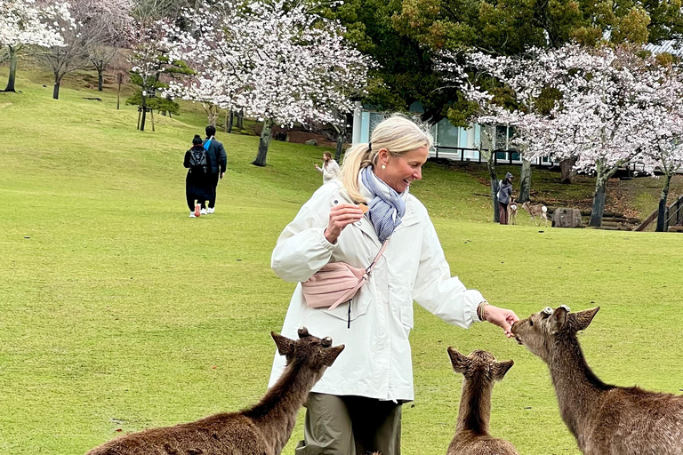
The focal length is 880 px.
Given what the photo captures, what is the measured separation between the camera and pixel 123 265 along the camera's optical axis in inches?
601

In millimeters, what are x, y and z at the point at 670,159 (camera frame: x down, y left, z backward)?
(-2839, -13751, -36625)

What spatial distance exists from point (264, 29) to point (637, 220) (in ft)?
62.5

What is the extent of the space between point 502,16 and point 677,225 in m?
13.2

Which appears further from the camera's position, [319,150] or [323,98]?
[319,150]

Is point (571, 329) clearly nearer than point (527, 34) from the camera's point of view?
Yes

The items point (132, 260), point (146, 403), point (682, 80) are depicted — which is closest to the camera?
point (146, 403)

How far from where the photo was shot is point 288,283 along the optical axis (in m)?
14.7

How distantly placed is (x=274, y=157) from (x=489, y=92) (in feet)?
39.8

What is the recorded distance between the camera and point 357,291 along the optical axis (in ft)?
15.6

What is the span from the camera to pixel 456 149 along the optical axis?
53.8 metres

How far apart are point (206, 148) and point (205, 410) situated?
45.7 ft

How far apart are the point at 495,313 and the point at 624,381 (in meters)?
4.84

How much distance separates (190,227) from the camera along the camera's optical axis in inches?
774

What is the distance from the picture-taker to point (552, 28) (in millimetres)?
41938

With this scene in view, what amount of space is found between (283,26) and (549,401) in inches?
1357

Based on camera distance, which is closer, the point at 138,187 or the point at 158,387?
the point at 158,387

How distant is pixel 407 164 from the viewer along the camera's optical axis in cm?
474

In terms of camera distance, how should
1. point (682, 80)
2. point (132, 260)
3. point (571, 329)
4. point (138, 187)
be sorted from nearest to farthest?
1. point (571, 329)
2. point (132, 260)
3. point (138, 187)
4. point (682, 80)

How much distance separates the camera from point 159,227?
63.3 ft

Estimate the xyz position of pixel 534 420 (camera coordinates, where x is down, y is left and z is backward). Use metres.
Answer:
(1.81, -1.81, -8.20)

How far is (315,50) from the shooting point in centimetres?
4250

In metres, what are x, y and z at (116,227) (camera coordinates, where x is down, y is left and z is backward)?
(0.01, 4.85, -18.97)
